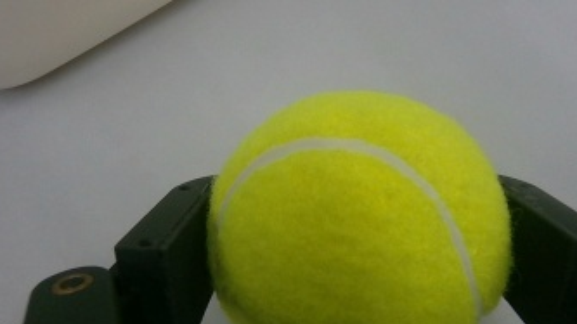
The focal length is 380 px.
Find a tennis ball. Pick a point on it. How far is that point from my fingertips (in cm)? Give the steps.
Where the fingertips would meet: pixel (353, 229), depth ≈ 11.2 cm
Tennis ball: pixel (357, 224), depth ≈ 6.7 cm
Forward = object depth − fingertip depth = 6.7 − 11.2 = -4.5 cm
Right of the fingertips ≈ -0.3 cm
Down from the fingertips ≈ -0.4 cm
Straight-line distance = √(forward² + right² + down²) = √((-4.5)² + (-0.3)² + (-0.4)²) = 4.5 cm
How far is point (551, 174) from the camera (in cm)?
12.8
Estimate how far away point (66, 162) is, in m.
0.14
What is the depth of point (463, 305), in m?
0.07
